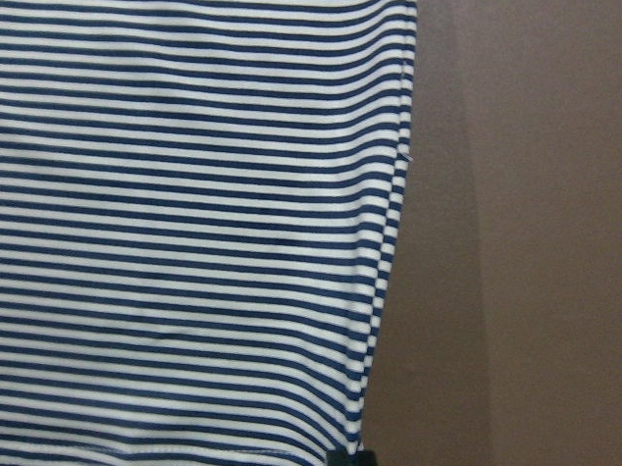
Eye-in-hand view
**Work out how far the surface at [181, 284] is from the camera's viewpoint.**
about 19.5 cm

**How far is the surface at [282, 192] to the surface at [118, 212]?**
about 7.2 cm

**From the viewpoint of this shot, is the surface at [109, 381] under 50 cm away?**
yep

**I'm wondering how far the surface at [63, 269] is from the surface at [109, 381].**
about 5.2 cm

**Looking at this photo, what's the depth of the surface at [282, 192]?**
about 19.7 cm

